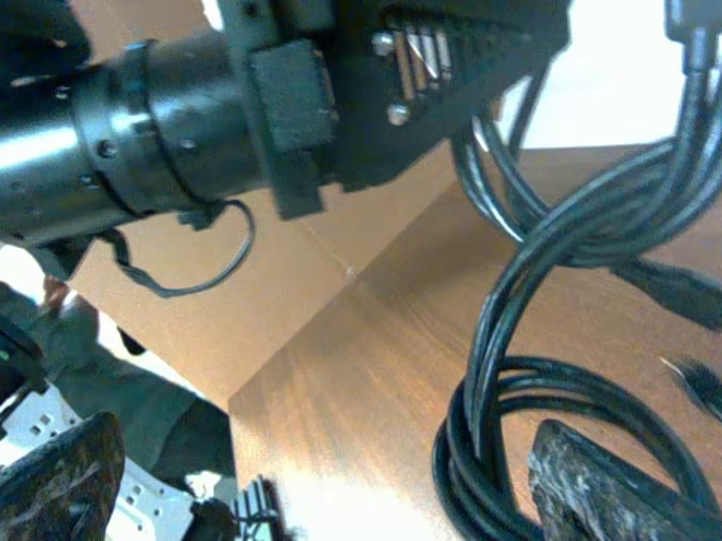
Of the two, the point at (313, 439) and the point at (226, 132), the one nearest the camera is the point at (226, 132).
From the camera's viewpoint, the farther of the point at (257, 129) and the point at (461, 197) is the point at (461, 197).
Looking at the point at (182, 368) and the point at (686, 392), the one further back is the point at (182, 368).
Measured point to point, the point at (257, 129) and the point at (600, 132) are 80 cm apart.
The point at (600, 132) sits 79 cm from the camera.
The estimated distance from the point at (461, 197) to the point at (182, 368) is 68 cm.
